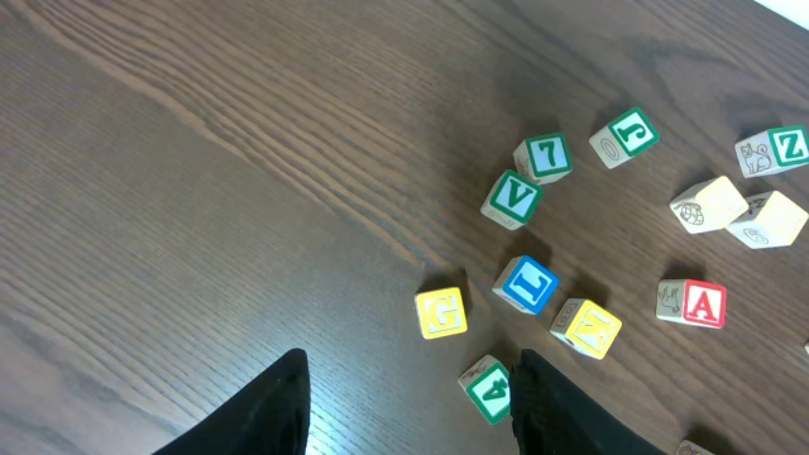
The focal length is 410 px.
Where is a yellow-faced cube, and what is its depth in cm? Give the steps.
Pixel: (439, 303)
Endpoints: (436, 291), (445, 336)
Span in pixels = sqrt((445 - 436)^2 + (336 - 291)^2) = 46 px
True span ≈ 3.0 cm
Depth = focal length * true span / span in pixels = 410 * 3.0 / 46 = 26.7 cm
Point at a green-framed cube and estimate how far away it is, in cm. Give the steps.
Pixel: (544, 162)
Endpoints: (517, 166), (569, 153)
Span in pixels = sqrt((569 - 517)^2 + (166 - 153)^2) = 54 px
True span ≈ 3.7 cm
Depth = focal length * true span / span in pixels = 410 * 3.7 / 54 = 28.1 cm
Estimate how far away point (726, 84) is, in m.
0.34
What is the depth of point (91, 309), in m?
0.30
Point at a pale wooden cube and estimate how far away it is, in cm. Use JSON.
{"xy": [767, 228], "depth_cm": 29.2}
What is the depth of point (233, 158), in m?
0.32
